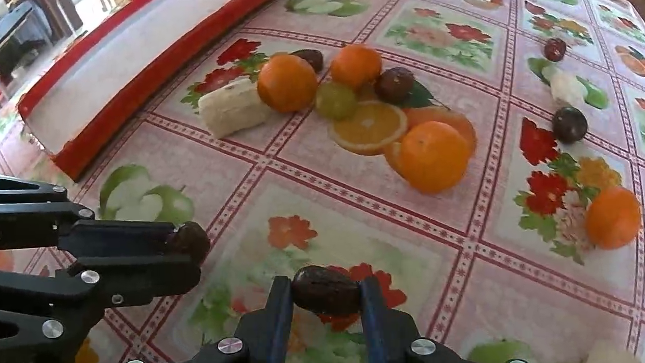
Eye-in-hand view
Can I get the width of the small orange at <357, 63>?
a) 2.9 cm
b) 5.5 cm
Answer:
a) 2.9 cm
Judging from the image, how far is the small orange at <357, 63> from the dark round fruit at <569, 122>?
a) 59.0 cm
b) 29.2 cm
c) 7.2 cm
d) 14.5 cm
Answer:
d) 14.5 cm
